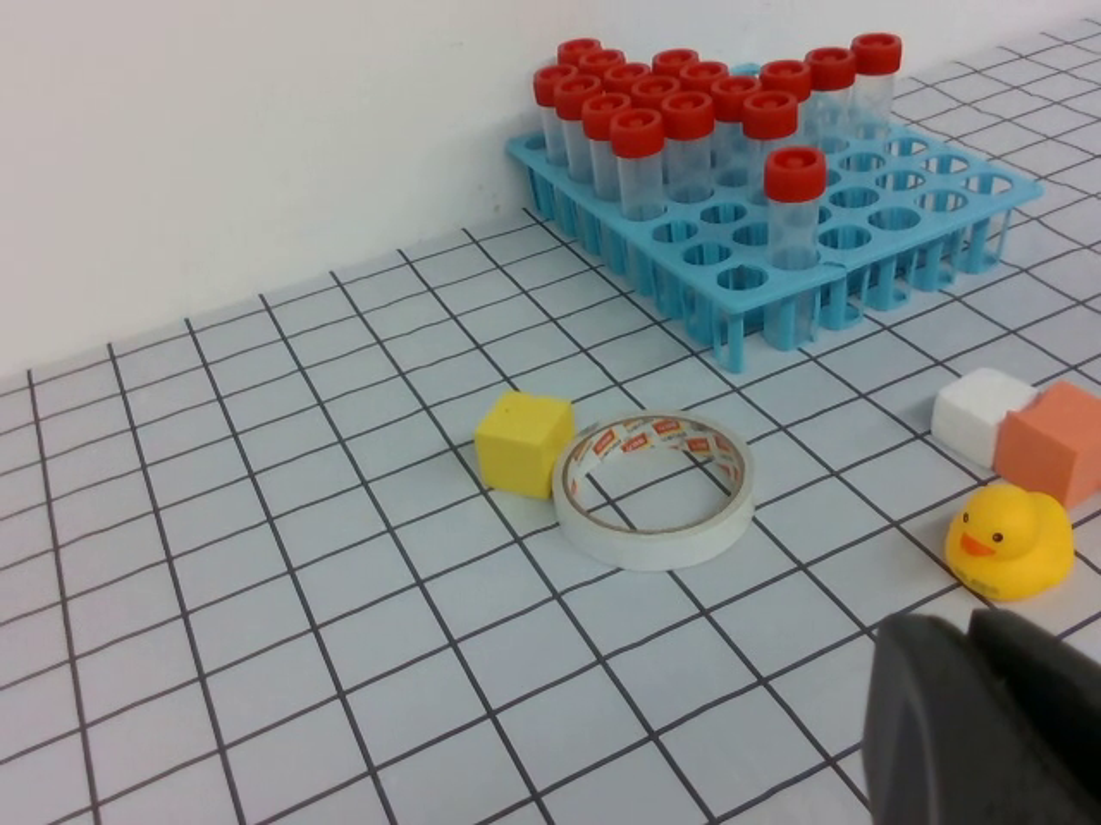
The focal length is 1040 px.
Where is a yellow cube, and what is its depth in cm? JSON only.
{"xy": [525, 430], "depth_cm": 48.1}
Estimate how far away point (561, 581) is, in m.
0.450
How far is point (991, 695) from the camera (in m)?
0.092
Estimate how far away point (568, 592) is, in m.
0.445
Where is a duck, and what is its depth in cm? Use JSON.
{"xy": [1010, 537], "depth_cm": 39.8}
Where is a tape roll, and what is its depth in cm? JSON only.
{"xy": [685, 545], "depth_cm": 44.5}
